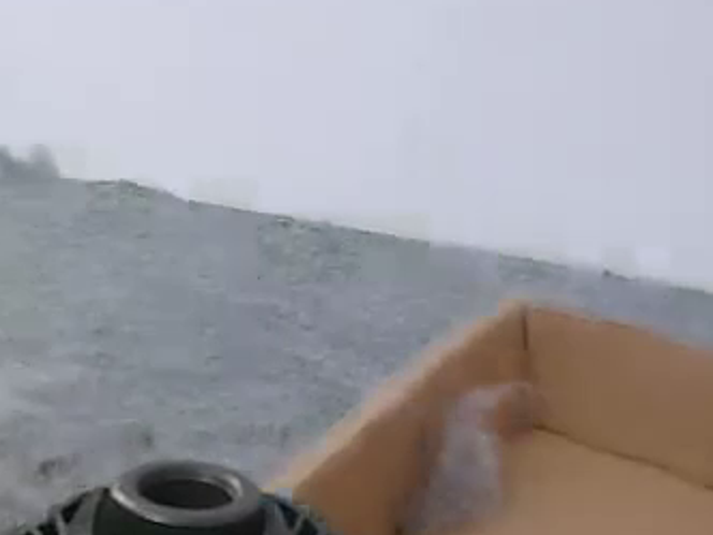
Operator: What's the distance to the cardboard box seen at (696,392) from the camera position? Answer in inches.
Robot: roughly 12.3 inches
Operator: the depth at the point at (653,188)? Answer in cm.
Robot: roughly 46.4 centimeters
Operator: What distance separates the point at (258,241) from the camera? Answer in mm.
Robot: roughly 481 millimeters
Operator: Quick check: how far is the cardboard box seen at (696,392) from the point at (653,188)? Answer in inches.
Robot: roughly 6.7 inches
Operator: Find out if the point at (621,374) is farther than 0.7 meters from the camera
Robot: nope
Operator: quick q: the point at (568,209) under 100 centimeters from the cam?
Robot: yep
